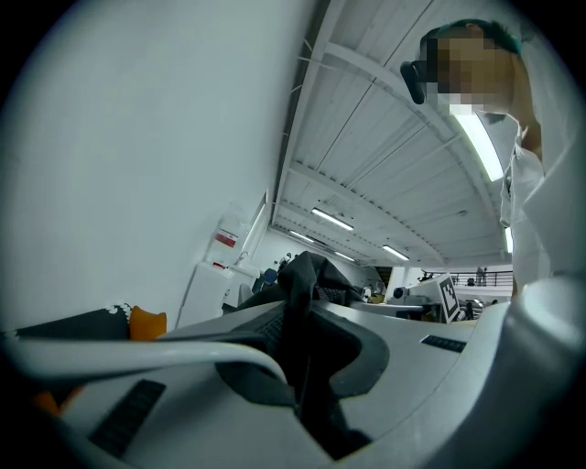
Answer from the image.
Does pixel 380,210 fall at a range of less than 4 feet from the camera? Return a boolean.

False

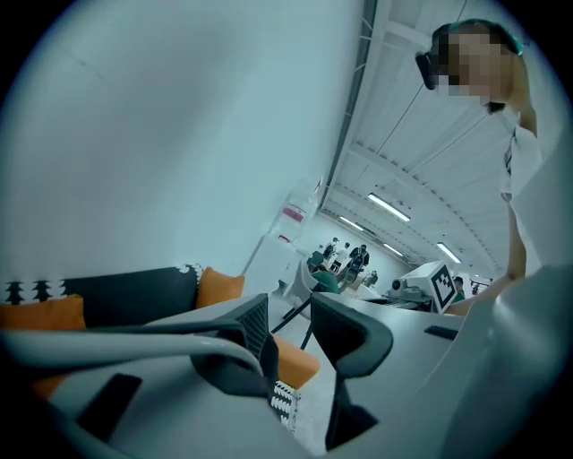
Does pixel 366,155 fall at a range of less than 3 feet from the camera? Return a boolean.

False

